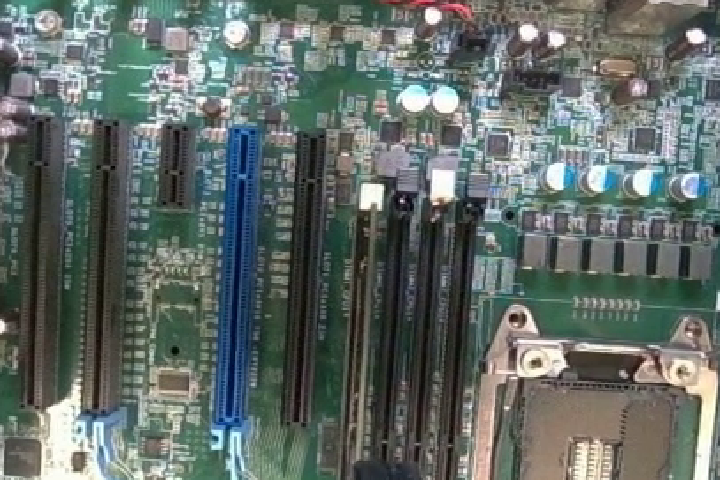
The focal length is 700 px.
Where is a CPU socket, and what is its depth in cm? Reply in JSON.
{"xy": [593, 441], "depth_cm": 22.1}
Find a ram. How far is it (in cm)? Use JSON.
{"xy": [351, 323], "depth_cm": 21.7}
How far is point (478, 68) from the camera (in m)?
0.21
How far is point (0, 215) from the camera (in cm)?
21.4
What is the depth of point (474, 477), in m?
0.22
